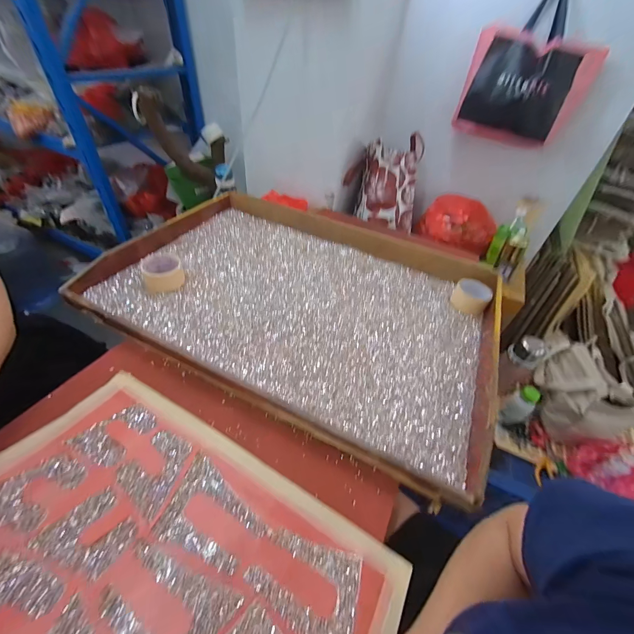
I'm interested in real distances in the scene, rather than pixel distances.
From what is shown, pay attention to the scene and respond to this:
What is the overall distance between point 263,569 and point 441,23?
1.537 metres

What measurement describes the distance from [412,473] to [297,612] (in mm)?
225

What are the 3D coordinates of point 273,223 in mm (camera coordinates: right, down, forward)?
(-148, -316, 1009)

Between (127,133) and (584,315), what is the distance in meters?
2.108

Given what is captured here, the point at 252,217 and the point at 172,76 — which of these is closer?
the point at 252,217

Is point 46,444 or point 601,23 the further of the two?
point 601,23

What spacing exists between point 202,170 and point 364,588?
4.891 feet

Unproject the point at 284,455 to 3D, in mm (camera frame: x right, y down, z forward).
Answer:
(-53, 230, 495)

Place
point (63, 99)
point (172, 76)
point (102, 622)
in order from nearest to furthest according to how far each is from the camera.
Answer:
1. point (102, 622)
2. point (63, 99)
3. point (172, 76)

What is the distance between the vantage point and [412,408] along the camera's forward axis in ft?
1.813

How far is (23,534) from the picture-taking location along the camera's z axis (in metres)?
0.387

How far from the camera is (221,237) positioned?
3.013ft

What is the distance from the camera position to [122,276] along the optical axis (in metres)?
0.748

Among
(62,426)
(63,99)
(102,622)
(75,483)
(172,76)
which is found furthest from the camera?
(172,76)

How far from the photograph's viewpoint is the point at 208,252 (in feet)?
2.805

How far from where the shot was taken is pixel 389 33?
3.292ft

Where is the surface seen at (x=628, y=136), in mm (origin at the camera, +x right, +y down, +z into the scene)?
(1407, -813, 1349)

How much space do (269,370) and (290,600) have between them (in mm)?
336

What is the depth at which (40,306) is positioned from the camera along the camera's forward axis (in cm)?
155.4

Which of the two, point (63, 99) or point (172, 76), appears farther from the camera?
point (172, 76)

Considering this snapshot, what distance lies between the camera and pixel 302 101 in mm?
1004

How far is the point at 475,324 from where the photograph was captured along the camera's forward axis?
739 mm

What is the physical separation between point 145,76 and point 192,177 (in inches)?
18.66
